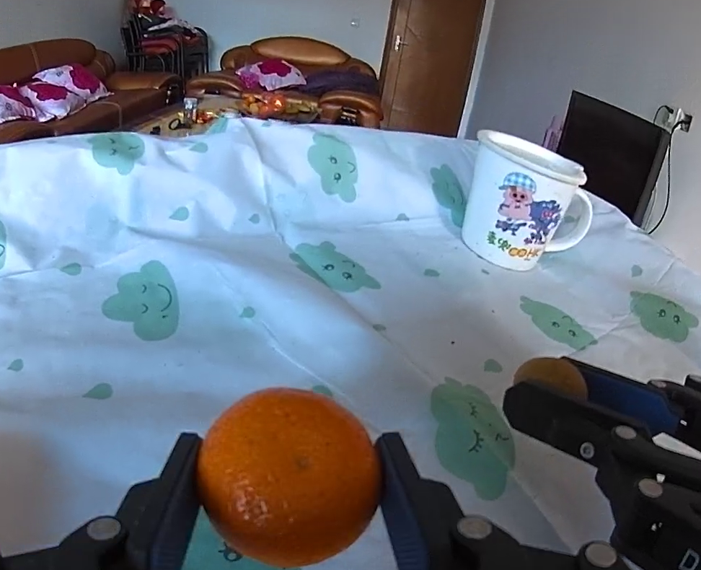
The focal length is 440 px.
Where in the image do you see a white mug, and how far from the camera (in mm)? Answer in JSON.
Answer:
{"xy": [521, 203], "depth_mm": 323}

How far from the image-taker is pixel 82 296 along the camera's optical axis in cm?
22.1

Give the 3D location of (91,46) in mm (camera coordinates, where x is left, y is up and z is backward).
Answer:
(1960, 1999, -2721)

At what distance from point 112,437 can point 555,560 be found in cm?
16.0

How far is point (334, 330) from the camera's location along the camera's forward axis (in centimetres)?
22.7

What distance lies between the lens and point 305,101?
2758 millimetres

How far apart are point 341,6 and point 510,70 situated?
163.8 centimetres

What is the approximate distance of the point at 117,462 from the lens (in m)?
0.142

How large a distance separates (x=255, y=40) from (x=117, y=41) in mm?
1332

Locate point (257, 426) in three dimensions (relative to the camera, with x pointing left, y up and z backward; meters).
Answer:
(0.021, -0.032, -0.095)

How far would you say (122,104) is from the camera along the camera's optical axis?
7.737 ft

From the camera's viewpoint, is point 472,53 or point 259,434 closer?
point 259,434

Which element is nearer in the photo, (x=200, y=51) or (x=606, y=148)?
(x=606, y=148)

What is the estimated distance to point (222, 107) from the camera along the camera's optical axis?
2.069m

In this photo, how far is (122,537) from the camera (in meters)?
0.064

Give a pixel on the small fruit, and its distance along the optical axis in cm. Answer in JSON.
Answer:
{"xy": [549, 376], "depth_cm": 14.5}

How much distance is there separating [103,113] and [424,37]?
2.982 metres

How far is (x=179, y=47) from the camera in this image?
10.718 ft

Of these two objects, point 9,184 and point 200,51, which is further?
point 200,51
